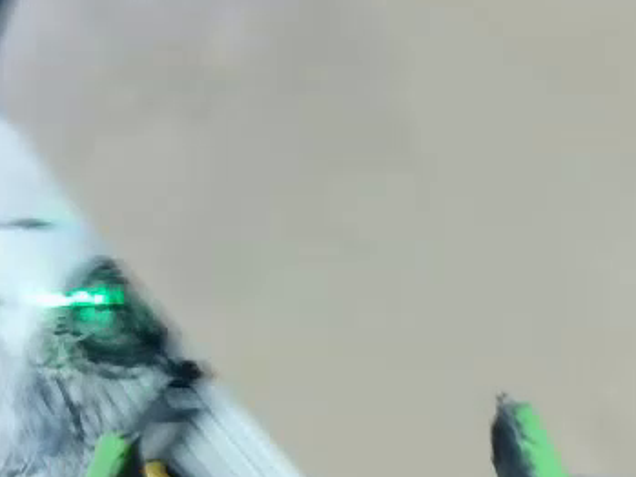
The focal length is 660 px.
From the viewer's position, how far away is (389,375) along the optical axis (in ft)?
1.364

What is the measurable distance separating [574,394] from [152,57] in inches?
18.18

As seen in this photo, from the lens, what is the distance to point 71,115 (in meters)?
0.663

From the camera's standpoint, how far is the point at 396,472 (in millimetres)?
408

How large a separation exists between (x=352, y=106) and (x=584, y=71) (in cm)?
16.1

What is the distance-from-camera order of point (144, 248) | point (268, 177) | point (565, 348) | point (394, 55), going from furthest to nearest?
point (144, 248) → point (268, 177) → point (394, 55) → point (565, 348)

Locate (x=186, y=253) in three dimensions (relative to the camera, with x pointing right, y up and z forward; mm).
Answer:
(-110, -13, 538)

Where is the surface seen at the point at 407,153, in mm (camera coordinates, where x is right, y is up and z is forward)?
(57, 55, 415)

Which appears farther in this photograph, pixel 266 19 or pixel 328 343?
pixel 266 19

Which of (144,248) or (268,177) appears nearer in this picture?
(268,177)

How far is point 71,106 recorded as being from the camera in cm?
66.4

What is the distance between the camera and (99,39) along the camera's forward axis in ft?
2.098

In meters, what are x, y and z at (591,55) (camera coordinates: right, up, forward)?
(0.157, 0.106, 0.344)

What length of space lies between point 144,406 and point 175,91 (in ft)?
1.204

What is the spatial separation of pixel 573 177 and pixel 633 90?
0.061 metres

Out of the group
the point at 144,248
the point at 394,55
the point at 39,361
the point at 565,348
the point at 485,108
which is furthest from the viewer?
the point at 39,361

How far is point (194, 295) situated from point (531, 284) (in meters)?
0.281

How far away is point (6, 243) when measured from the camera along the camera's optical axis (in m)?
0.752

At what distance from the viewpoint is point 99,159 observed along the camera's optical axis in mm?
623

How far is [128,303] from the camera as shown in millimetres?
766

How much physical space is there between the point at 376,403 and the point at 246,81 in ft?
0.870

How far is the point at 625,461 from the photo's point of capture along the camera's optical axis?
1.046 ft

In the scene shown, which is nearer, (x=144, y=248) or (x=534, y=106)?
(x=534, y=106)
